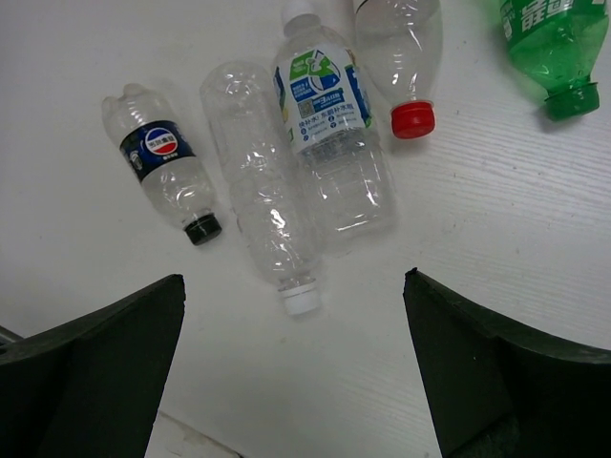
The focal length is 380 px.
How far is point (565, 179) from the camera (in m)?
0.282
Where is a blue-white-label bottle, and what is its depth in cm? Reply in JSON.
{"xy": [329, 134], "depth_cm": 26.7}
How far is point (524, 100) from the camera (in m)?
0.292
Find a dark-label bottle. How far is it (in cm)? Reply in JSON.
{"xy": [163, 171], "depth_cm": 32.3}
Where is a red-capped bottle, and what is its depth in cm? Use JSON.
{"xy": [401, 57], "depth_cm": 27.4}
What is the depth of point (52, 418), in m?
0.072
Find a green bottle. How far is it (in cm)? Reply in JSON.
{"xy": [553, 43], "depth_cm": 25.2}
